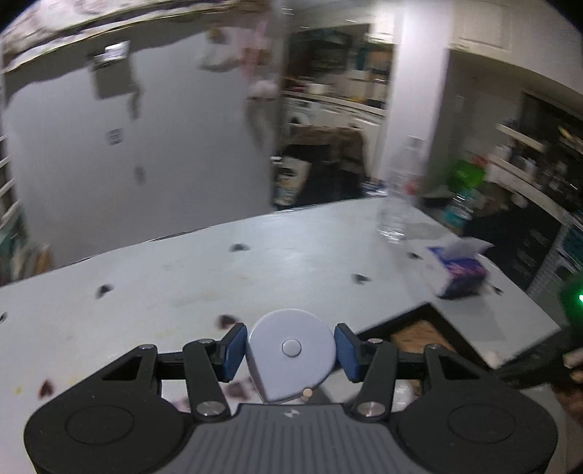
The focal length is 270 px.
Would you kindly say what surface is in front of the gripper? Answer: A white tabletop.
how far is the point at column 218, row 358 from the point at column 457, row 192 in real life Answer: distance from the point at column 457, row 192 to the point at column 218, row 358 is roughly 196.6 centimeters
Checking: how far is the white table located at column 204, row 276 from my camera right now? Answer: From the lens, the white table located at column 204, row 276 is about 42.8 centimeters away.
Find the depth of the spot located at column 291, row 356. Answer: From the lens, the spot located at column 291, row 356 is about 13.2 centimeters away.
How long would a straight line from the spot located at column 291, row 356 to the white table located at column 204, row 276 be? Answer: Measured point to point, the spot located at column 291, row 356 and the white table located at column 204, row 276 are 32.8 centimeters apart.
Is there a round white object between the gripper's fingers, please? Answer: Yes, there is.
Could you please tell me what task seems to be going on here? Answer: The gripper seems to be holding a round white object over a table, near an open box.
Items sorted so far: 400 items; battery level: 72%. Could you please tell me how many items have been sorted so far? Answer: 400 items.
